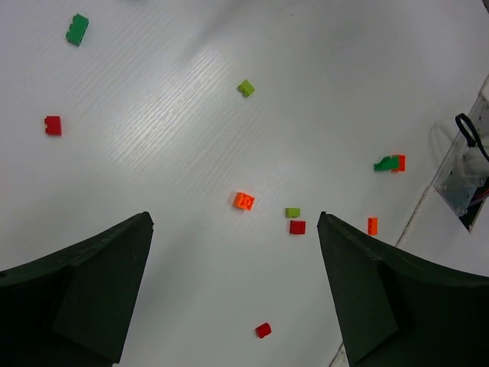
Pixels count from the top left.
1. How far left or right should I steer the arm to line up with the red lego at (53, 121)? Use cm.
15.8 centimeters left
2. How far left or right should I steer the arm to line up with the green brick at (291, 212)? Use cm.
6.0 centimeters right
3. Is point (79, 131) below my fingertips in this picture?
no
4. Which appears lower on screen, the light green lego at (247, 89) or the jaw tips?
the jaw tips
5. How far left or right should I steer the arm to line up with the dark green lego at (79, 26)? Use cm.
13.9 centimeters left
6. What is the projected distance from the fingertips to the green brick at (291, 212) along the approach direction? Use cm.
12.1 centimeters
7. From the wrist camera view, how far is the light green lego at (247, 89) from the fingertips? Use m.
0.215 meters
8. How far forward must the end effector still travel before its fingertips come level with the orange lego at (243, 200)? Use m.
0.112 meters
